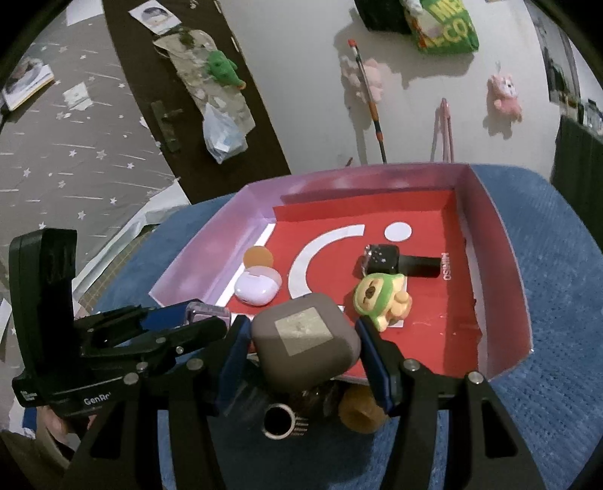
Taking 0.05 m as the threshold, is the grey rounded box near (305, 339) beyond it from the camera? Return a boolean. True
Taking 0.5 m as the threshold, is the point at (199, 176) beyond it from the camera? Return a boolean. True
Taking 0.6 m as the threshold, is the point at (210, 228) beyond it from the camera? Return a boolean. False
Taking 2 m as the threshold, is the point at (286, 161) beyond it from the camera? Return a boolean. False
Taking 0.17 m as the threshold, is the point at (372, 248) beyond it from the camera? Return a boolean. True
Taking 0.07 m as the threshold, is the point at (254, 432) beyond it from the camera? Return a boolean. True
